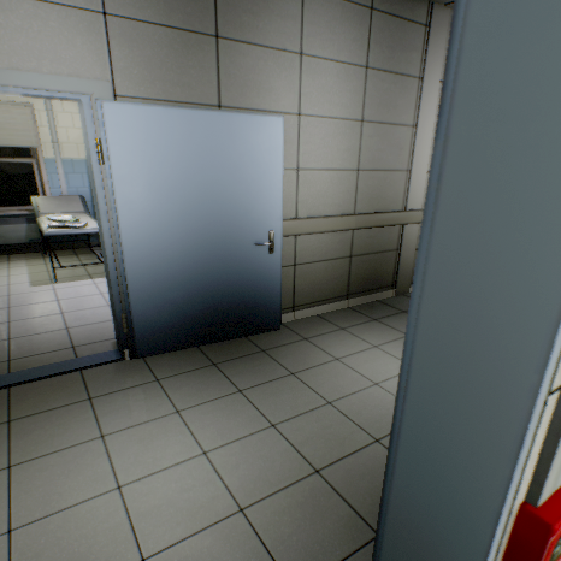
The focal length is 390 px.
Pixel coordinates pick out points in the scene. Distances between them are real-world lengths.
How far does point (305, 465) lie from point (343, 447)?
0.99ft

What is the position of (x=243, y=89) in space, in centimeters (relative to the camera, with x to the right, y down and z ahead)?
(-31, -161, 346)

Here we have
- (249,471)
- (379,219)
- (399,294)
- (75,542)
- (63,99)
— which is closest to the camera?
(75,542)

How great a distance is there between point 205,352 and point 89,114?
6.85ft

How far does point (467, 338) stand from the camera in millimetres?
543

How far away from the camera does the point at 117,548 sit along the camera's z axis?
5.69 ft

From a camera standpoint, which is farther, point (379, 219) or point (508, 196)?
point (379, 219)

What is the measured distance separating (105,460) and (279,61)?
11.2 ft

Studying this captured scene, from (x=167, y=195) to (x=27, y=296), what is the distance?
3.07 metres

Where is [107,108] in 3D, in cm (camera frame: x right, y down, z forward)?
(-121, -119, 287)

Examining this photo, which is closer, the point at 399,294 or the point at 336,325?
the point at 336,325

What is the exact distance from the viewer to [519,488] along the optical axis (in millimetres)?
527

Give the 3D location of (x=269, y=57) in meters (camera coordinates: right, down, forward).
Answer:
(-0.09, -1.90, 3.51)

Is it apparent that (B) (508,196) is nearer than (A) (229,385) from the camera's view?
Yes

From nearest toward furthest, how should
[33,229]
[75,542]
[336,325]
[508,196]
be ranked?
[508,196] → [75,542] → [336,325] → [33,229]

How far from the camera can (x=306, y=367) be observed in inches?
132

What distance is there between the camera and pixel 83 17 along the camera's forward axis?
2.77m

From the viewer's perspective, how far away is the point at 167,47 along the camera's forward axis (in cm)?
307

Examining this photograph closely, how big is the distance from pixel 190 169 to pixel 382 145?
2326 mm

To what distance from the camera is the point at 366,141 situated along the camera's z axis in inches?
170

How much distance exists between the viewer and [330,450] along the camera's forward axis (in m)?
2.36

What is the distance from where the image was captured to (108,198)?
3.07m

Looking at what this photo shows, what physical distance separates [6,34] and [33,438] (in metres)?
2.53
